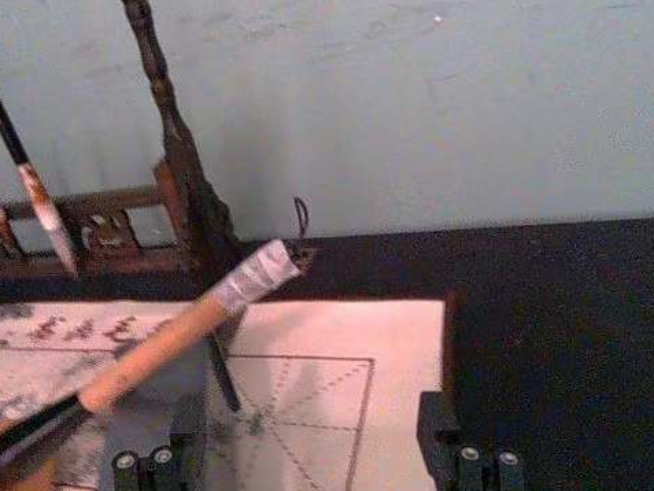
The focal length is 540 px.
farther object (the brush at (161,346) | point (454,200))	Point (454,200).
point (507,490) to the brush at (161,346) straight line	136 mm.
point (577,325) distance to camera	311 mm.
